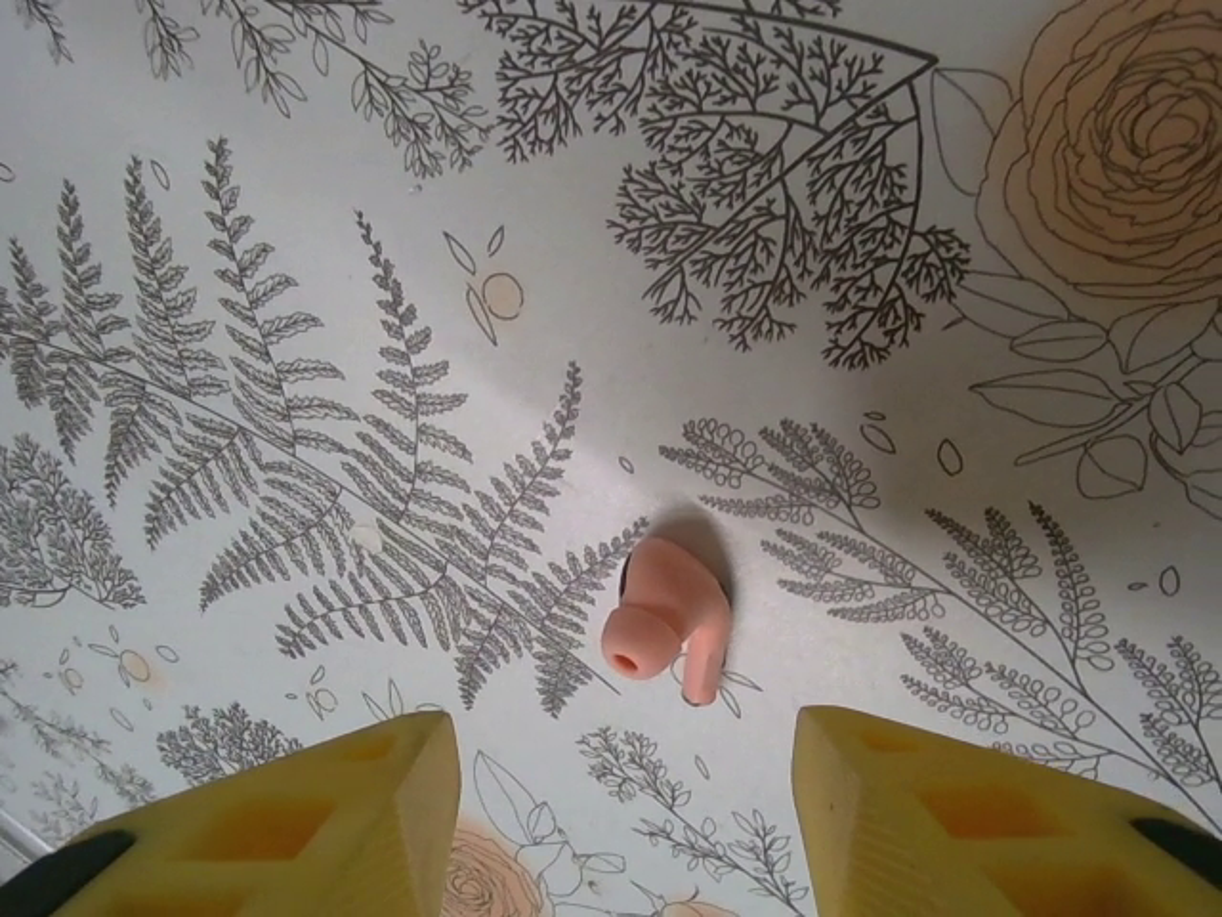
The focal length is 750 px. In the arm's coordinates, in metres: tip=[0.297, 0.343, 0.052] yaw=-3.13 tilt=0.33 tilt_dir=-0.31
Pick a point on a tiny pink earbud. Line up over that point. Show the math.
Tiny pink earbud: at (673, 602)
Where the gripper would land: (668, 645)
Error right in the image: about -0.001 m
Error up in the image: about 0.005 m
Image right, in the arm's axes = (cos(yaw), sin(yaw)) = (cos(-3.13), sin(-3.13)) = (-1.000, -0.012)
Image up, in the arm's axes = (-sin(yaw), cos(yaw)) = (0.012, -1.000)
Move = error right * image right + error up * image up = -0.001 * (-1.000, -0.012) + 0.005 * (0.012, -1.000) = (0.001, -0.005) m
Goal = tip + move = (0.297, 0.343) + (0.001, -0.005) = (0.298, 0.338) m
Distance to move = sqrt(0.001^2 + (-0.005)^2) = 0.005 m
Already lined up (within 0.02 m)? 0.005 < 0.02, so yes
